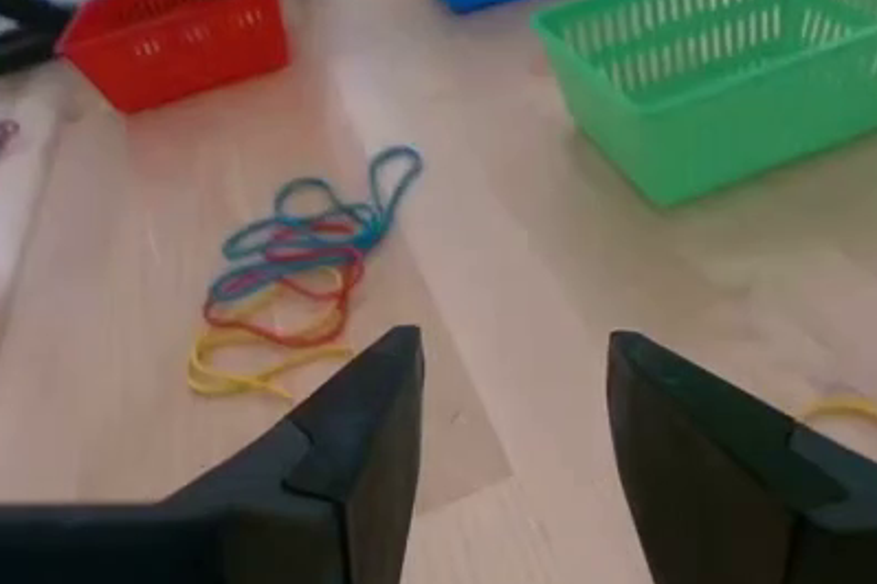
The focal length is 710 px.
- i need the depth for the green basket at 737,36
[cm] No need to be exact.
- approx. 36 cm
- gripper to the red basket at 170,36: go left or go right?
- left
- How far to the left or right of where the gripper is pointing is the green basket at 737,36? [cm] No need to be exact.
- right by 13 cm
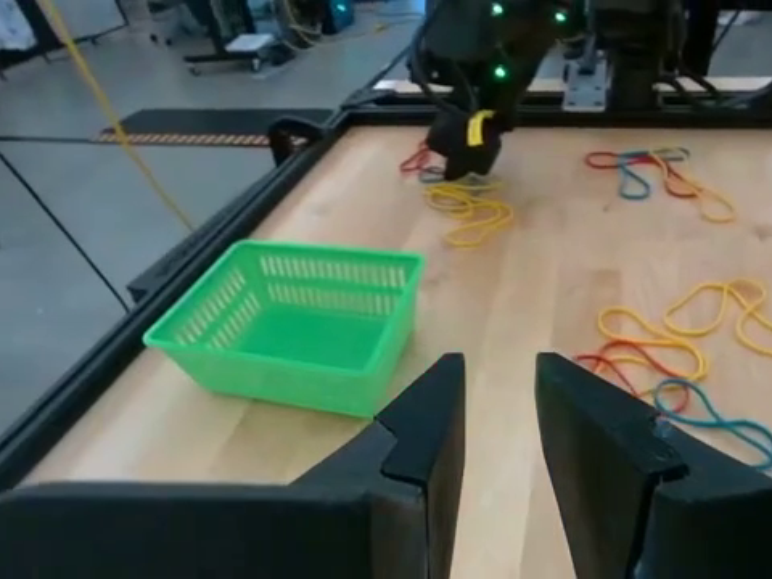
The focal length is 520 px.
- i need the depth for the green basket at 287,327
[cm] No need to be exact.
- approx. 39 cm
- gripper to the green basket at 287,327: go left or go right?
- left
